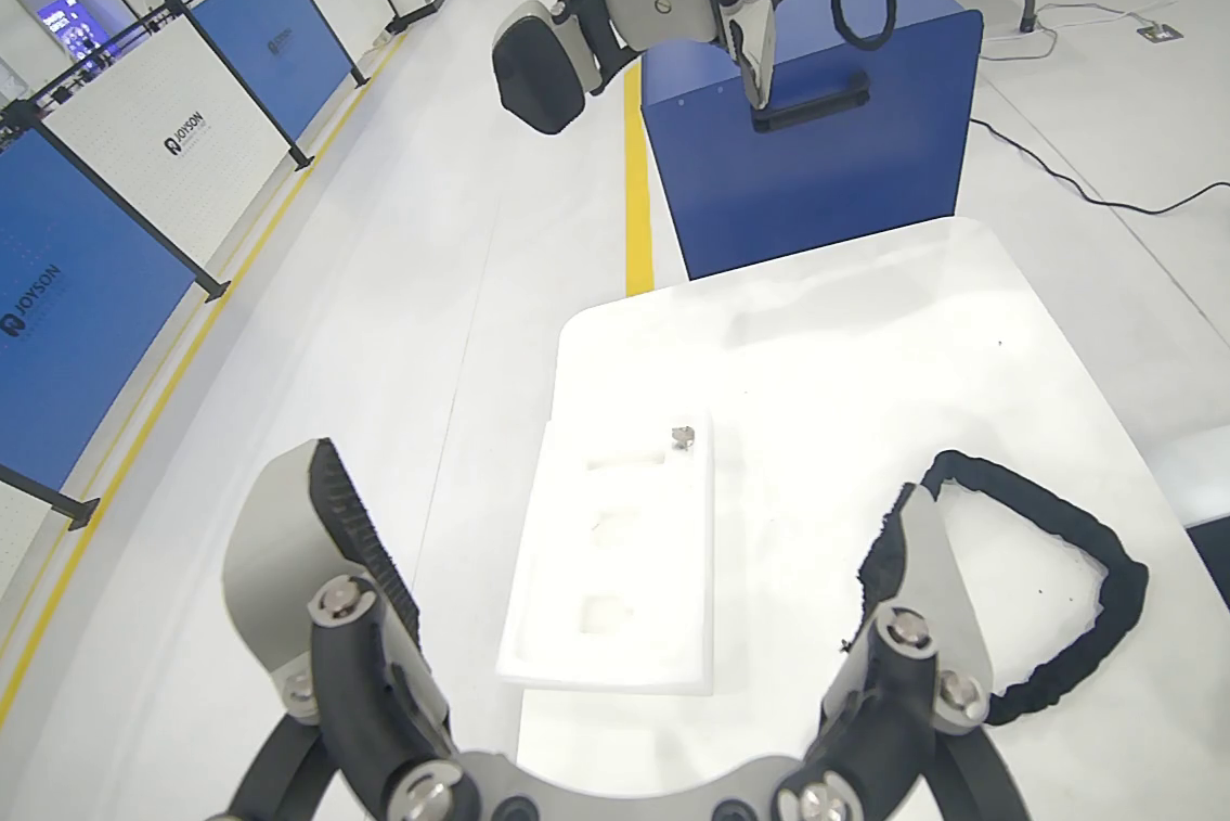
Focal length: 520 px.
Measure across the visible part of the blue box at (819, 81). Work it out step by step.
Real size: about 40.9 cm
Endpoints: (646, 125), (980, 41)
Apparent size = sqrt((980 - 646)^2 + (125 - 41)^2) = 344 px
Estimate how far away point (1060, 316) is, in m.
1.224
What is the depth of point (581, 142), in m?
2.420
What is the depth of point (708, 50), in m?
0.719
